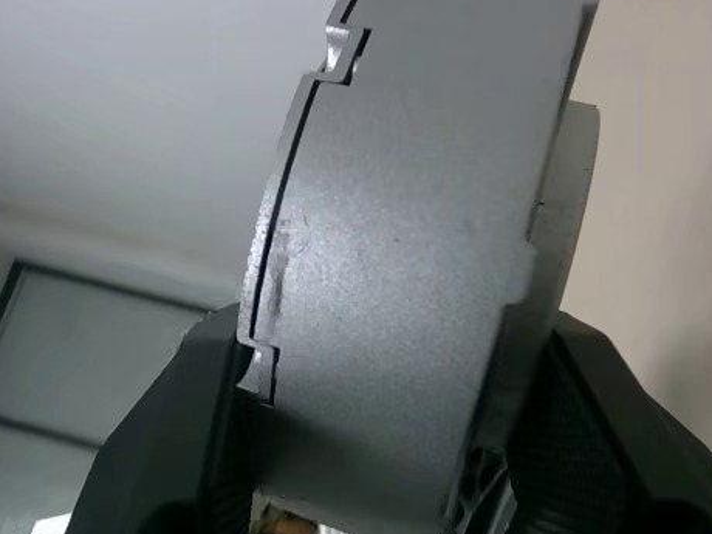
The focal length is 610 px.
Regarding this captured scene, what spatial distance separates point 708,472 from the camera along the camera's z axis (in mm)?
66

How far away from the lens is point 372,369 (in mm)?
68

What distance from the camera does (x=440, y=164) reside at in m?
0.067

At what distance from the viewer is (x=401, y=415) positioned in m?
0.068

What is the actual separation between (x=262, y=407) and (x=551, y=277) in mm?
36

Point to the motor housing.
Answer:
(434, 217)

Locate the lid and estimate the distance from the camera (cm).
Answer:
(307, 184), 6.7 cm

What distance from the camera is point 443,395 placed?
0.066 meters

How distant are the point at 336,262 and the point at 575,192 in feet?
0.097

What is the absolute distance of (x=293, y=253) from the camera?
0.220 ft

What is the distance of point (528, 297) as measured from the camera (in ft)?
0.228

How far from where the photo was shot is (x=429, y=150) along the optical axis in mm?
67

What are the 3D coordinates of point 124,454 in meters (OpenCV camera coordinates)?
(-0.023, 0.019, 0.060)

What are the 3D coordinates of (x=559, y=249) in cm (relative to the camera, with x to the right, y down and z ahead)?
(2.3, -0.2, 7.2)

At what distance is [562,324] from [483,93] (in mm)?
32
